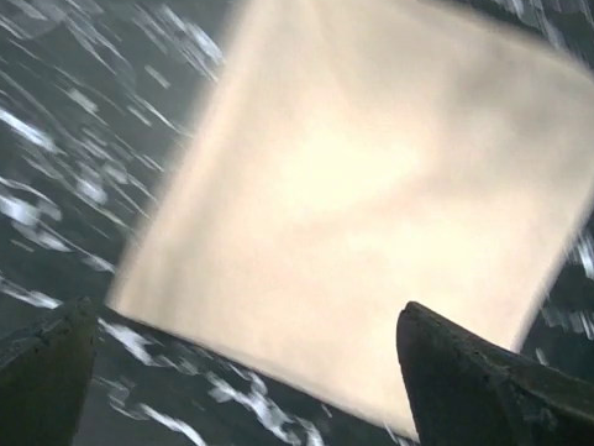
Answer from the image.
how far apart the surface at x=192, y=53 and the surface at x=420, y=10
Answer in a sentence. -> That's roughly 15.0 cm.
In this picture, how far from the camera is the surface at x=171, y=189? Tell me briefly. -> 34.0 cm, roughly.
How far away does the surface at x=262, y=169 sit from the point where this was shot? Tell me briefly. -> Looks like 34.2 cm.
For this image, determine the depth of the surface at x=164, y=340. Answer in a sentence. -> I'd estimate 34.4 cm.
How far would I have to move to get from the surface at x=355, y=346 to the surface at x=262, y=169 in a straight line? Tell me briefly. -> Around 13.1 cm.
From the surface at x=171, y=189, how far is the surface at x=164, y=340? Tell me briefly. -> Looks like 9.9 cm.
